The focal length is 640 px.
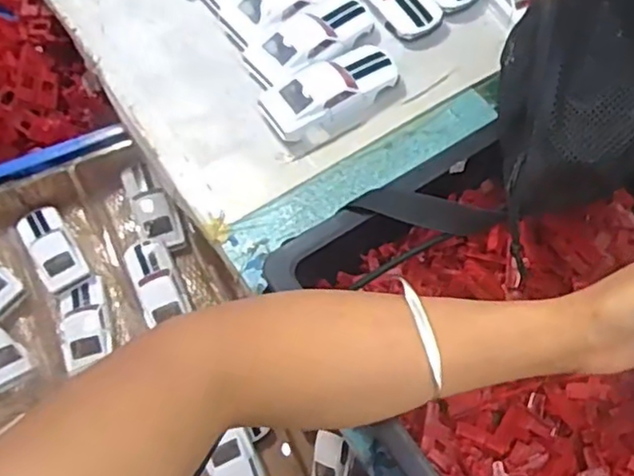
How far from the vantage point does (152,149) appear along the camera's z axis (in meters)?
0.613

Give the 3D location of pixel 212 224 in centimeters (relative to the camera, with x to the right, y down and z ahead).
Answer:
(-8.6, -1.0, 56.6)

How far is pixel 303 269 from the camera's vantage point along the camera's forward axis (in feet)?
1.485

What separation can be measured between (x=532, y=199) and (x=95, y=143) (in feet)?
2.012

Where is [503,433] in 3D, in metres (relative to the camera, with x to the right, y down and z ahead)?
(0.136, 0.142, 0.445)

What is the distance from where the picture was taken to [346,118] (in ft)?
1.986

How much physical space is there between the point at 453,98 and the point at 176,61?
0.270m

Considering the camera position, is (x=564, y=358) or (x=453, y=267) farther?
(x=453, y=267)

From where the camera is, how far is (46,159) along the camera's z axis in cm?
85.4

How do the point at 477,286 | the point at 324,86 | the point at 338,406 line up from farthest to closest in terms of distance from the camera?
1. the point at 324,86
2. the point at 477,286
3. the point at 338,406

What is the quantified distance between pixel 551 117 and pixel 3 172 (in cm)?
66.6

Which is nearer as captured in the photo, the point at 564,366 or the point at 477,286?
the point at 564,366

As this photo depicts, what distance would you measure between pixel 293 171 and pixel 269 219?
53 millimetres

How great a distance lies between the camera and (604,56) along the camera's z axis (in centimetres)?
43.8

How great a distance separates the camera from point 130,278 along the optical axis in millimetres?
796

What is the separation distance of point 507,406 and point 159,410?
0.268 metres

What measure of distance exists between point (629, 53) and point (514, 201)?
0.129m

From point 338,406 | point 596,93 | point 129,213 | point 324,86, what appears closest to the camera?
point 338,406

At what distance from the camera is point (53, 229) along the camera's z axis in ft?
2.730

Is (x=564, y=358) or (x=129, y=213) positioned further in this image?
(x=129, y=213)

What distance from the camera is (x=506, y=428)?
17.58 inches

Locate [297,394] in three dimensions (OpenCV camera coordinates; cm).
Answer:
(-1.0, 8.7, 35.2)

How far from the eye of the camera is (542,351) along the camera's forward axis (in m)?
0.376
